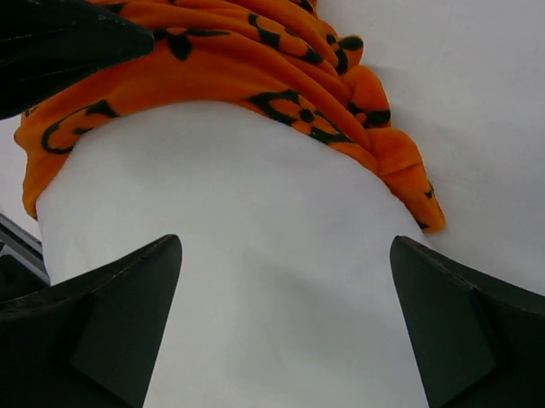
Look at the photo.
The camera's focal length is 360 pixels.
| sideways alignment to the cloth at (245, 41) | 1.0 in to the left |
| fingertip plane to the cloth at (245, 41) | 5.7 in |
